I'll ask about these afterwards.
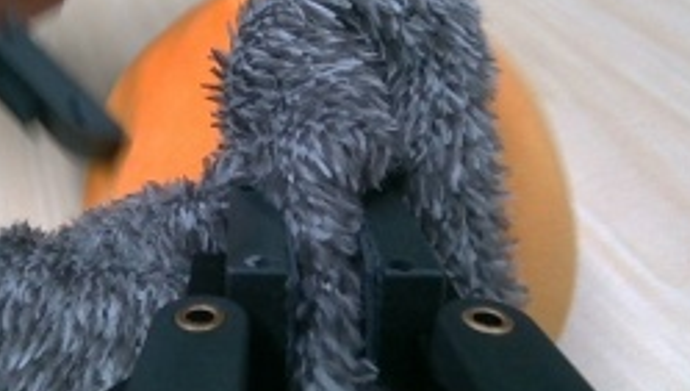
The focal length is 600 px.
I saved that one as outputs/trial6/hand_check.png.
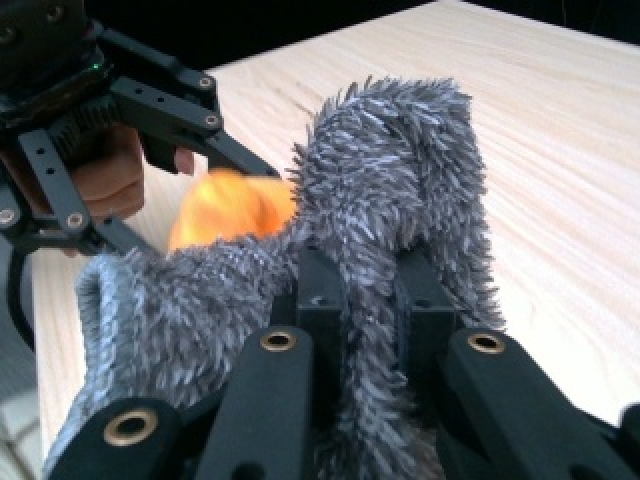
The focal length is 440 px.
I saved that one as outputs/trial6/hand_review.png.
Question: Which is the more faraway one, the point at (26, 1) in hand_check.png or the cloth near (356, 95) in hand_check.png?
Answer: The point at (26, 1) in hand_check.png

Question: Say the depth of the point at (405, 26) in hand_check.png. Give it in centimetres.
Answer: Roughly 9.2 cm

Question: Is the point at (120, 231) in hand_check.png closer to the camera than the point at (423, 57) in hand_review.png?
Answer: Yes

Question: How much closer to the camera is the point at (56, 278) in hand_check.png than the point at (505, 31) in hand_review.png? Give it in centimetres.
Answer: 44.9 cm

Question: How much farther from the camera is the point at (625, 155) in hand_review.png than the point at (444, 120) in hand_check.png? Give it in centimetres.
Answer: 23.2 cm

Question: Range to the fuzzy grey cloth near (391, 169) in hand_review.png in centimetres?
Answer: Roughly 8.9 cm

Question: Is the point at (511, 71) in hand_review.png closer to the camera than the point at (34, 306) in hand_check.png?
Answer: No

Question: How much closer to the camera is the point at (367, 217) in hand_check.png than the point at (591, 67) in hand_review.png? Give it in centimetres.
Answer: 35.1 cm

